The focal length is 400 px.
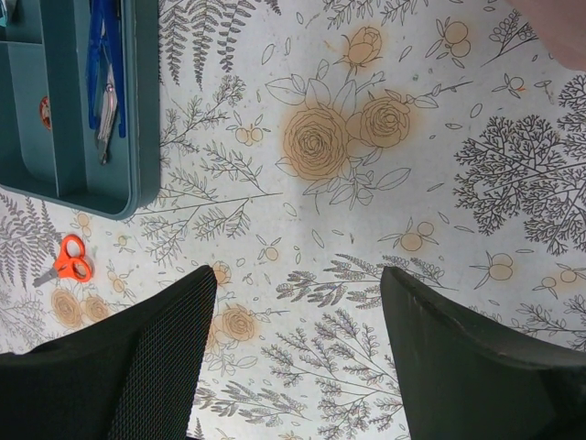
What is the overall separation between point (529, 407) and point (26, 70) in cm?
37.5

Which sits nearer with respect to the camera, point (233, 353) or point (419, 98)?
point (419, 98)

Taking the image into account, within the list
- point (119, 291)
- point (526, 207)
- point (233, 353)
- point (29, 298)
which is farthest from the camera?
point (29, 298)

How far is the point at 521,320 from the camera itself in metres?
0.21

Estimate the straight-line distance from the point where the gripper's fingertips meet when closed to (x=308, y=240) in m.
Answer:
0.10

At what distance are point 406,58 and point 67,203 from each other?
9.65 inches

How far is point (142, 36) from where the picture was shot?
24.1cm

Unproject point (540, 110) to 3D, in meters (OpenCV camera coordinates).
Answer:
(0.114, -0.050, 0.179)

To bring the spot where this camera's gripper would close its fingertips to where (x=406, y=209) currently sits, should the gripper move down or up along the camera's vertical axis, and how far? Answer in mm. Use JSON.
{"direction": "up", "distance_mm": 26}

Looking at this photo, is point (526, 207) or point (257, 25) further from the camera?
point (257, 25)

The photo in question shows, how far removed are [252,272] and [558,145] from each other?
0.19 metres

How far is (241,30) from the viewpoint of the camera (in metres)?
0.23

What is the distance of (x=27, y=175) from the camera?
33.3 cm

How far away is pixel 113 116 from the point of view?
0.28m

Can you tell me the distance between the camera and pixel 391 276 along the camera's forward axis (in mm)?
133

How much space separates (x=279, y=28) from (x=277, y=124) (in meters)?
0.05

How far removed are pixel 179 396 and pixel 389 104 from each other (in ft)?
0.55

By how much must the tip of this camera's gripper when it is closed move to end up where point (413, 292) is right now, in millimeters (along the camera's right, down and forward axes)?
(31, 0, -40)

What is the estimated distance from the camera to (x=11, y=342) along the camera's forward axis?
0.42 m

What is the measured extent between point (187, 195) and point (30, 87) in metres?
0.16

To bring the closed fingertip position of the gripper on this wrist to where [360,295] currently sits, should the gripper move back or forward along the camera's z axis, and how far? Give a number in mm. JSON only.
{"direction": "forward", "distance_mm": 92}

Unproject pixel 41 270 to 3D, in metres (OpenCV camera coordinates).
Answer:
(-0.232, 0.047, 0.367)

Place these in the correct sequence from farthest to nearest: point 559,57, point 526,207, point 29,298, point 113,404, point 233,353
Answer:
point 29,298 → point 233,353 → point 526,207 → point 559,57 → point 113,404

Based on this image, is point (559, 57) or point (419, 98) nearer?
point (559, 57)

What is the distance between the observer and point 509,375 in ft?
0.19

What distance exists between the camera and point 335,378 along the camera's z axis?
0.26m

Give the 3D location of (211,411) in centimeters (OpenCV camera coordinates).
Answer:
(-6.6, 15.6, 32.1)
